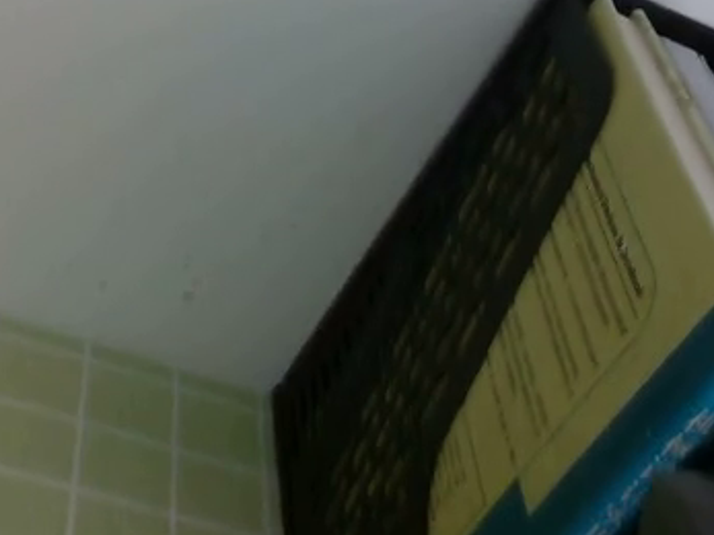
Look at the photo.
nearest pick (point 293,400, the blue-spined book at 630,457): the blue-spined book at 630,457
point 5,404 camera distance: 59.0 cm
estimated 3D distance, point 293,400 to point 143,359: 8.3 cm
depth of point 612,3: 51.7 cm
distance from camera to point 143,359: 66.1 cm
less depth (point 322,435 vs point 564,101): point 564,101
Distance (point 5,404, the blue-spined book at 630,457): 31.6 cm
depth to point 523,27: 56.2 cm
